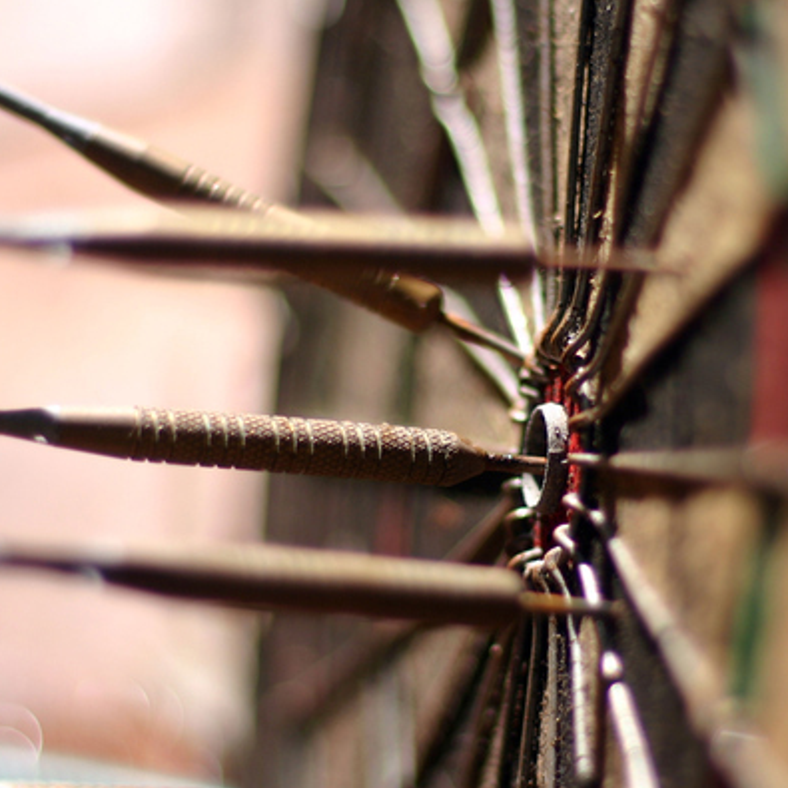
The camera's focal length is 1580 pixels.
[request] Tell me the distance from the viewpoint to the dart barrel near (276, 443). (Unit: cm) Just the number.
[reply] 17.5
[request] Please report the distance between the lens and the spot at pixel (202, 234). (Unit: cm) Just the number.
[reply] 17.4
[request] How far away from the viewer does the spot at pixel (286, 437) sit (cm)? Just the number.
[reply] 17.5
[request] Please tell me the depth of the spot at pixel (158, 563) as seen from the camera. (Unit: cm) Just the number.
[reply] 17.4
